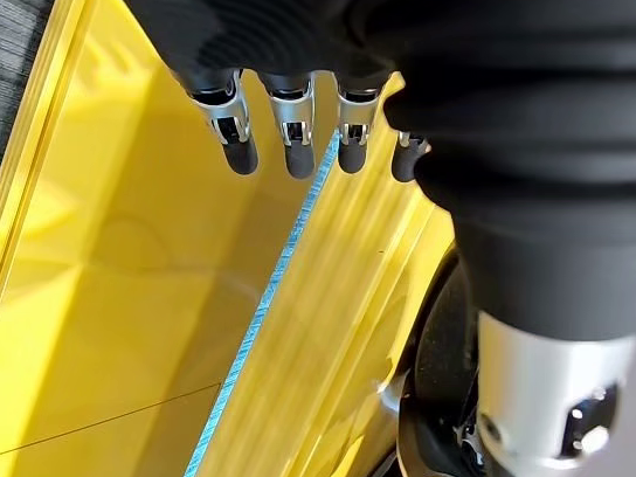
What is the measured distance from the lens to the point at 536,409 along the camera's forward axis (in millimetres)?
75

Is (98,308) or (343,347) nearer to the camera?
(343,347)

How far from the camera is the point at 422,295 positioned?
0.209 metres

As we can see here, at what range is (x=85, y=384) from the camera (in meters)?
0.386

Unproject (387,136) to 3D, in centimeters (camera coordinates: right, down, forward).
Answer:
(2.6, -3.8, 13.8)

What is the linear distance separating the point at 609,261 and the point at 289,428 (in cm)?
13.0

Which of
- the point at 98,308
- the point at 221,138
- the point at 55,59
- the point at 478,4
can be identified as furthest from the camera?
the point at 98,308

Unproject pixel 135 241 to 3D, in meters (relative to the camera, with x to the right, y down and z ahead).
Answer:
(-0.184, 0.003, 0.369)

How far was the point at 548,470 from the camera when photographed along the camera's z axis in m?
0.086

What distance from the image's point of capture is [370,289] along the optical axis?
0.445ft

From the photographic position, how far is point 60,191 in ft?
0.988

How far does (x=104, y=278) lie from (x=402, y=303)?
1.018ft

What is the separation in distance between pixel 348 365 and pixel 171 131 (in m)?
0.303

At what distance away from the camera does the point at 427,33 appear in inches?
1.94

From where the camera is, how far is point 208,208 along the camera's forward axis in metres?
0.426

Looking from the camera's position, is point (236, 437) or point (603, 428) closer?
point (603, 428)

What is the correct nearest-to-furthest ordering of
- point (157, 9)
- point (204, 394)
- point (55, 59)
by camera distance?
point (157, 9) < point (55, 59) < point (204, 394)

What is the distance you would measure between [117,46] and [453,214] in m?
0.330

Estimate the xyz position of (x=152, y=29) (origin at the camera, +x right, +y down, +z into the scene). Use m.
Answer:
(-0.034, -0.043, 0.077)

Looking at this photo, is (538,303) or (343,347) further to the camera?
(343,347)

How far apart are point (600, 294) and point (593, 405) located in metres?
0.032

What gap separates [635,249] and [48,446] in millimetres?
512

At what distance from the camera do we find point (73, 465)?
1.361ft
